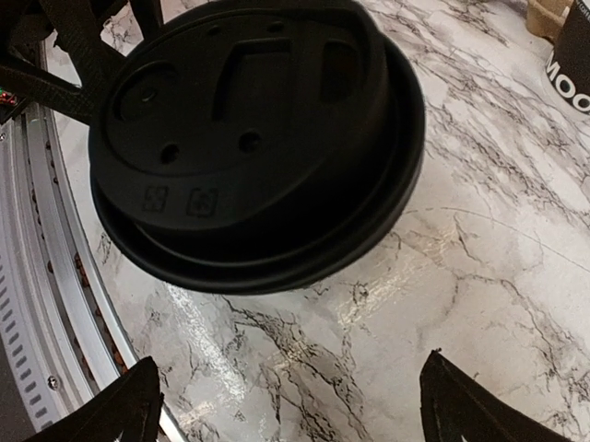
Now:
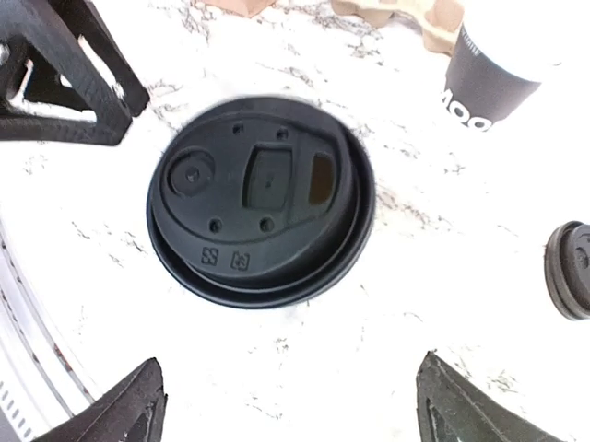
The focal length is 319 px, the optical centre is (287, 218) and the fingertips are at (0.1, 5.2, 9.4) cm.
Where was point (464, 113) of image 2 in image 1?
[570, 87]
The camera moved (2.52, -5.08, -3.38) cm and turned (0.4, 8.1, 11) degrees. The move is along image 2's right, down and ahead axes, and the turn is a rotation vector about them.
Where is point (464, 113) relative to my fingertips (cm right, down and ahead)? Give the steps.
Match in image 1: (570, 87)
Lens distortion: too large to triangulate
Depth by eye ≈ 22.7 cm
Right of the camera ≈ 14.7 cm
Down from the camera ≈ -8.7 cm
Offset = (right, down, depth) - fingertips = (14.7, -8.7, 22.7) - (0.1, 5.2, 9.4) = (14.6, -13.9, 13.3) cm
Between the fingers? no
